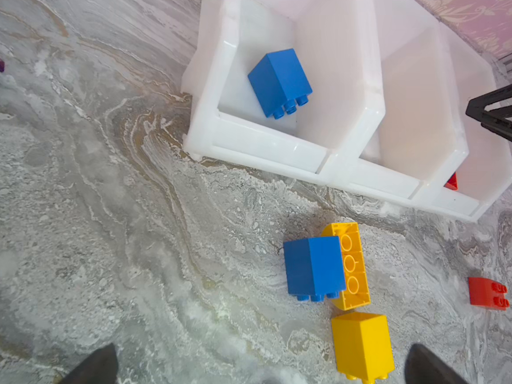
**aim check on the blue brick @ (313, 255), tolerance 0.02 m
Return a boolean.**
False

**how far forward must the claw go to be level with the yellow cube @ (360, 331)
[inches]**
3.7 in

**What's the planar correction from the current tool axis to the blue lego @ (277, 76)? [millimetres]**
Right 13 mm and up 57 mm

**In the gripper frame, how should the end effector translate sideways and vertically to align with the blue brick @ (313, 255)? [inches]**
Right 1.5 in and down 1.9 in

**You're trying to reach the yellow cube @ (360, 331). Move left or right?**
Right

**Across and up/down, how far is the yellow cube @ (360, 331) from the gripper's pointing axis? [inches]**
Right 2.9 in and down 4.0 in

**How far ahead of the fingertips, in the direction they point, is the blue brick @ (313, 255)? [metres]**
0.111 m

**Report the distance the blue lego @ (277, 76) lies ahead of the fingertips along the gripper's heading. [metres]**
0.184 m

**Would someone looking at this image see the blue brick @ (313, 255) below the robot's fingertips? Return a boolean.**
False

